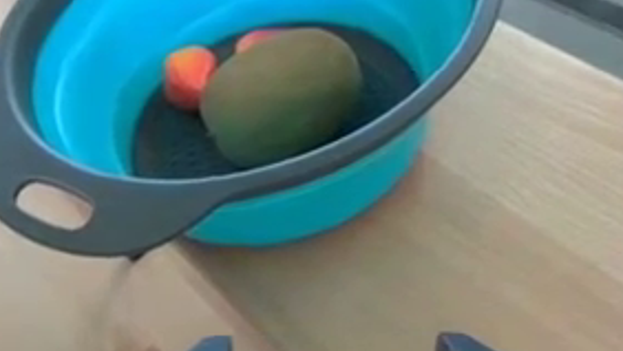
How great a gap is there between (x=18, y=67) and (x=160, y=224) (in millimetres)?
117

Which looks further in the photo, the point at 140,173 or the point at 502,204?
the point at 140,173

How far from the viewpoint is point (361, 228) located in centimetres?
30.2

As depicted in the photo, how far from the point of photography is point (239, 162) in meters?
0.305

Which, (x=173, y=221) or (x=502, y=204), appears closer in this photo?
(x=173, y=221)

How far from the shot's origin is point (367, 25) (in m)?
0.359

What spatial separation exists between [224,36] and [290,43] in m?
0.079

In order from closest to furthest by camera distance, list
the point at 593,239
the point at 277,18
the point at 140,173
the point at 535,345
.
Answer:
the point at 535,345 → the point at 593,239 → the point at 140,173 → the point at 277,18

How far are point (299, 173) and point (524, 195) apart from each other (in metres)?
0.118

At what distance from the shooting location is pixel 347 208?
0.942ft

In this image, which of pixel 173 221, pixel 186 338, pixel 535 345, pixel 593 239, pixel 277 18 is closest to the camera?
pixel 173 221

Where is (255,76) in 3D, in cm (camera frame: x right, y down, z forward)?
(-2.3, -4.0, 29.9)

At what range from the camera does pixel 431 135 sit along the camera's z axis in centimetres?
33.1

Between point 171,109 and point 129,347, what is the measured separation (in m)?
0.185

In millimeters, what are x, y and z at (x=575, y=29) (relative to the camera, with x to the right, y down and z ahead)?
(653, -357, 1862)

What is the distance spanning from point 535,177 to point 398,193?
5.7cm

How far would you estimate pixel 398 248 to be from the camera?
11.56 inches

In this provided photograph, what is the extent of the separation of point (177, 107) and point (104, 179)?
12.5cm

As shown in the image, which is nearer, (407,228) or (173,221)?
(173,221)

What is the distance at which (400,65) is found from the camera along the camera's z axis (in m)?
0.342

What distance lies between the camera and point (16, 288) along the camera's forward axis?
508 mm

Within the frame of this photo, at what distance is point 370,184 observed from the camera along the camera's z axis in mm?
284

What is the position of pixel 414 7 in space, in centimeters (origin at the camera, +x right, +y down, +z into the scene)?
(4.5, -7.4, 33.2)
